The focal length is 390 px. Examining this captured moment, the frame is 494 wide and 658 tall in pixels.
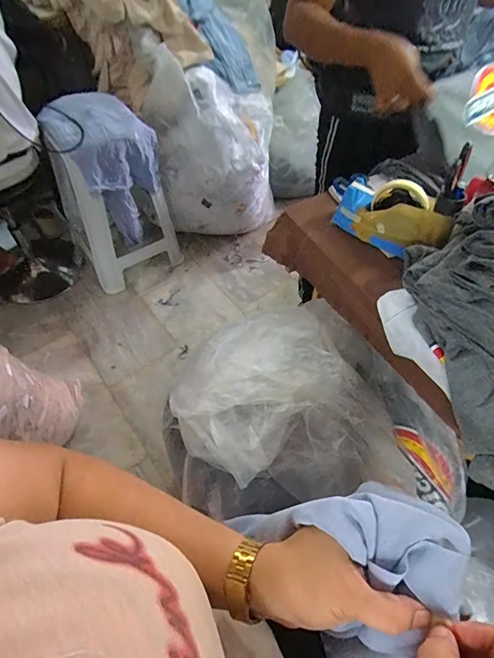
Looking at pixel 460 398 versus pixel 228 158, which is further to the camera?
pixel 228 158

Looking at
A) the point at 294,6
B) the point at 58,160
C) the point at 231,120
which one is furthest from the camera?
the point at 231,120

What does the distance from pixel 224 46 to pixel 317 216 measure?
1.299m

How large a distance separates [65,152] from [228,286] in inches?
31.53

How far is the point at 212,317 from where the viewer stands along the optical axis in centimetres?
163.4

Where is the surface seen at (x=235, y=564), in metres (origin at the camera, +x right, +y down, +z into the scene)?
(-0.007, 0.156, 0.260)

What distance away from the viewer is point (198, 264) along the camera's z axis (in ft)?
5.882

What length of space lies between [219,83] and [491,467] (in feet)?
5.548

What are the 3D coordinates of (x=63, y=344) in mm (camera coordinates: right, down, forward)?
(-732, 60, 1561)

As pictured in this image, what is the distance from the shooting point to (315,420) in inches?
23.96

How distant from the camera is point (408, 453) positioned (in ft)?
2.213

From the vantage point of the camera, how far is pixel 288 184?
79.86 inches

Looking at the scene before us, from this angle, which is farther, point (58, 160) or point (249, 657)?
point (58, 160)

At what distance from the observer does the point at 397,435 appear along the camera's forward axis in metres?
0.684

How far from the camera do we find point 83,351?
1.537 meters

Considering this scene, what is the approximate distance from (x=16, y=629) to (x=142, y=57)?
1.862 meters

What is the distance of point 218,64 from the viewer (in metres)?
1.674

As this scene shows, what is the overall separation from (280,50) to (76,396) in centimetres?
211.7

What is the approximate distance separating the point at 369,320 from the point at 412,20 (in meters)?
0.648

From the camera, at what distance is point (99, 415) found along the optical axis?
1391 millimetres

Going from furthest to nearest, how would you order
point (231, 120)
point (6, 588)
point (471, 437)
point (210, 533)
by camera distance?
point (231, 120) → point (471, 437) → point (210, 533) → point (6, 588)

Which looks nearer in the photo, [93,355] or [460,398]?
[460,398]

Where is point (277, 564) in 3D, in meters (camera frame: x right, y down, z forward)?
(0.020, 0.152, 0.253)
